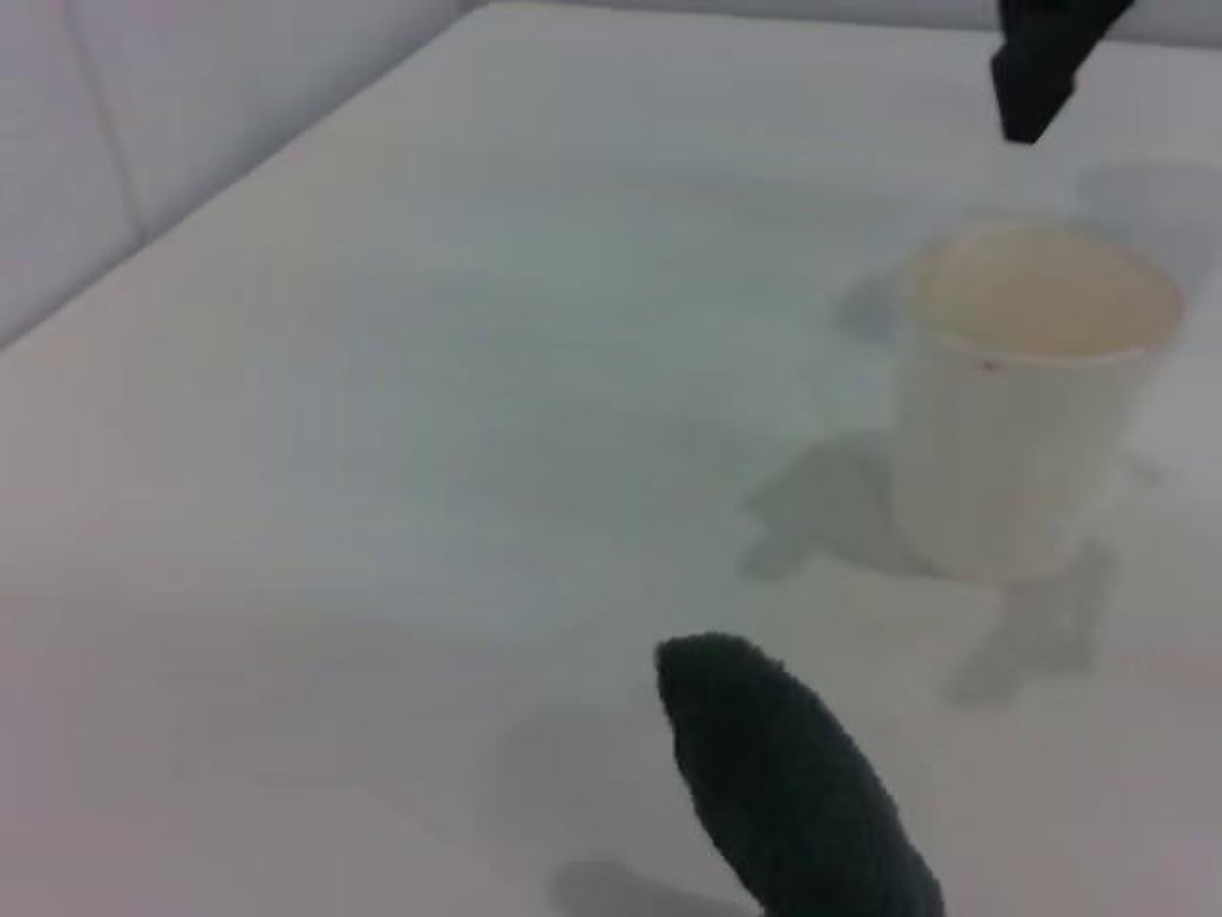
how wide would u say the white paper cup at [1037, 325] is
Measure in cm. Format: JSON
Answer:
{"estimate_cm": 6.0}
Could you estimate how far the white paper cup at [1037, 325] is from the camera in cm? Format: JSON
Answer:
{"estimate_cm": 33.2}
Next: overall length of the white paper cup at [1037, 325]. Measure in cm. Format: JSON
Answer:
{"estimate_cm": 10.0}
